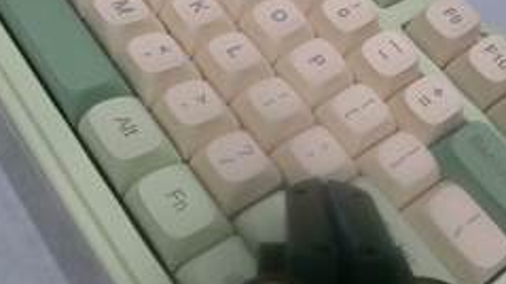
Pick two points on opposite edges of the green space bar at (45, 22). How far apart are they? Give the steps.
Physical size: about 1.7 cm
Endpoints: (17, 41), (70, 6)
Size in pixels = sqrt((70 - 17)^2 + (41 - 6)^2) = 64 px
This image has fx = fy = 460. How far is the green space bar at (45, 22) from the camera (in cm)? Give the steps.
Depth = focal length * physical size / size in pixels = 460 * 1.7 / 64 = 12.2 cm
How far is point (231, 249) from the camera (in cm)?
10.4
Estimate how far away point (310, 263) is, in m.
0.076
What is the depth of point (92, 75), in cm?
11.7
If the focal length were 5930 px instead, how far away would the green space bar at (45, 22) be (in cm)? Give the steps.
Depth = focal length * physical size / size in pixels = 5930 * 1.7 / 64 = 157.5 cm
